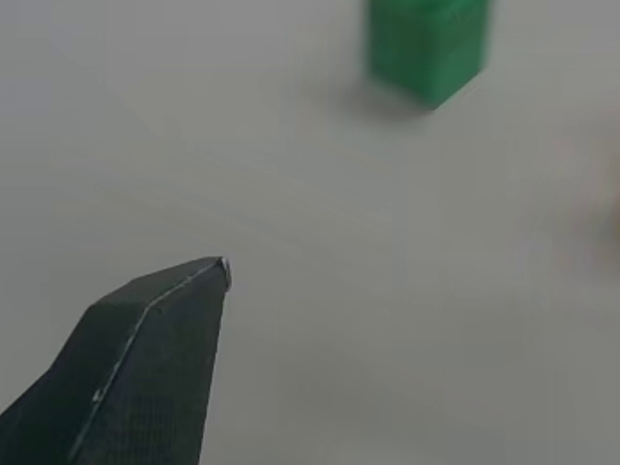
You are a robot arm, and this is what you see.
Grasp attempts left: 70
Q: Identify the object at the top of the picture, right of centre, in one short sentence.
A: It is a green block, partly cut off by the top edge.
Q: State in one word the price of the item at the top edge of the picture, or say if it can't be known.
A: Unknown
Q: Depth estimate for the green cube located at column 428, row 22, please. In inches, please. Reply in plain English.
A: Roughly 7.5 inches.
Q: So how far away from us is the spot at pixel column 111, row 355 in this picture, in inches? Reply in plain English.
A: About 2.7 inches.
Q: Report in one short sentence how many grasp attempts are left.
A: There are 70 grasp attempts left.
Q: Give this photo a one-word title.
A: Tabletop
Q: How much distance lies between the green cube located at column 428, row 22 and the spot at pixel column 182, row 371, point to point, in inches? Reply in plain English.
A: About 5.4 inches apart.
